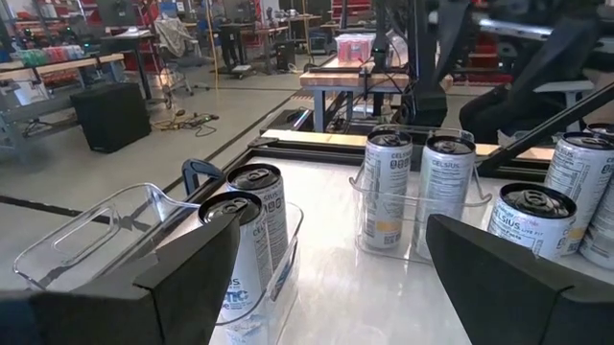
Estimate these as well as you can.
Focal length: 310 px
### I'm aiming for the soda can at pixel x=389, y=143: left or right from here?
Right

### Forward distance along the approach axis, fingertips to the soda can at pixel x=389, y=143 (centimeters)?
27.7 centimeters

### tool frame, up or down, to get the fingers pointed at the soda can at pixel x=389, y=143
Down

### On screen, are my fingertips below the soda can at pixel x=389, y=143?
Yes

